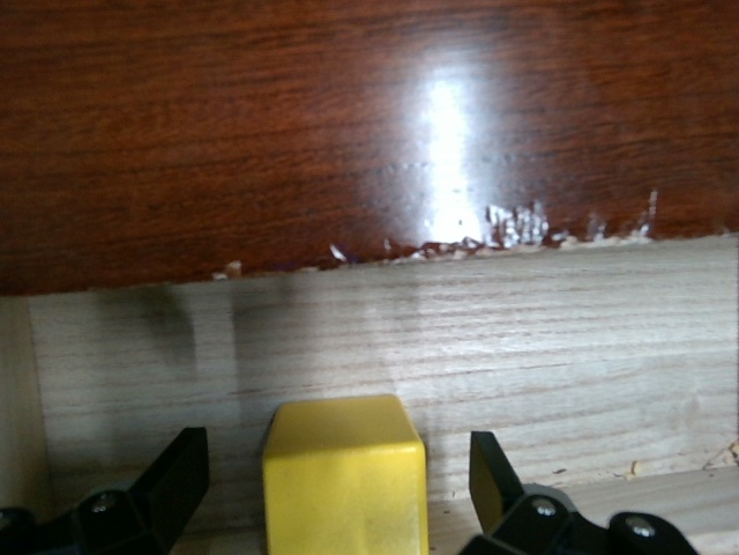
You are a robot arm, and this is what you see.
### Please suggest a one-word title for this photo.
Woodwork

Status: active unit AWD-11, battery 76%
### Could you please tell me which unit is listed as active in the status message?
Unit AWD-11

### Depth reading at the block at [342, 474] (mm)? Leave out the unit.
133

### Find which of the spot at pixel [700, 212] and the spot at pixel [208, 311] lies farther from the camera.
spot at pixel [208, 311]

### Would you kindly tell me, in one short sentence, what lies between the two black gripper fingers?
A yellow block is between the two black gripper fingers.

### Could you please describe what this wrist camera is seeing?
The camera looks into a pale wooden compartment with a glossy reddish-brown wood surface along the top, whose edge is chipped. A yellow block sits between two black gripper fingers at the bottom of the view. A bright reflection shines on the dark wood, and there are a few small bits of debris at the lower right.

